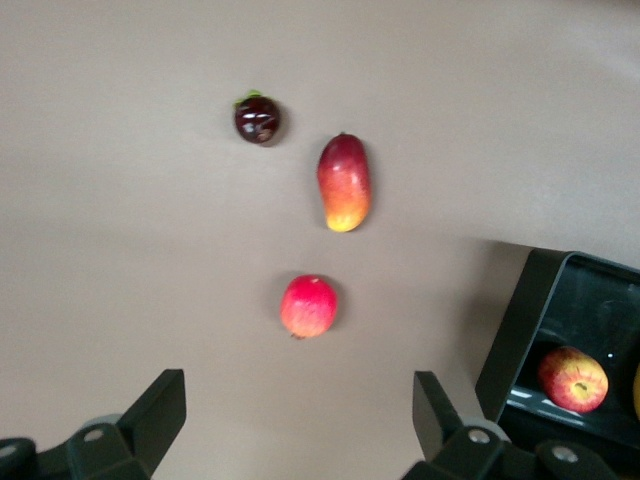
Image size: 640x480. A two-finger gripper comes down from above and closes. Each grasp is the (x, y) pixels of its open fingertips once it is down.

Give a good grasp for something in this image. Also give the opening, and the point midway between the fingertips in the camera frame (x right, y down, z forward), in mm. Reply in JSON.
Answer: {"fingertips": [[312, 189], [377, 176]], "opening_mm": 86, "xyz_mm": [28, -79, 503]}

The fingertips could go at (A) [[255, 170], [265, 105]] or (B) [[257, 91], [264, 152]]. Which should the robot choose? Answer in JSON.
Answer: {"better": "B", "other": "finger_hits_object"}

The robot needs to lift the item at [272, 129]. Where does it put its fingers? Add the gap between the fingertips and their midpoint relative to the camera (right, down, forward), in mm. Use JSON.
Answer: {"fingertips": [[244, 148], [277, 94]], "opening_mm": 83, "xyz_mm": [-82, -162, 512]}

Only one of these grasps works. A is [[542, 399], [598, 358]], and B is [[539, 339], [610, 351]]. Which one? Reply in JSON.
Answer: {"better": "A", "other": "slips"}

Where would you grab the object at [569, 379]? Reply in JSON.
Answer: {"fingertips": [[540, 399], [594, 351]]}

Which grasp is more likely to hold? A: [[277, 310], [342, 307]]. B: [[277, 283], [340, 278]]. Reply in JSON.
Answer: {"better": "A", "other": "slips"}

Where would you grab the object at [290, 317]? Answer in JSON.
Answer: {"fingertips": [[278, 290], [340, 320]]}

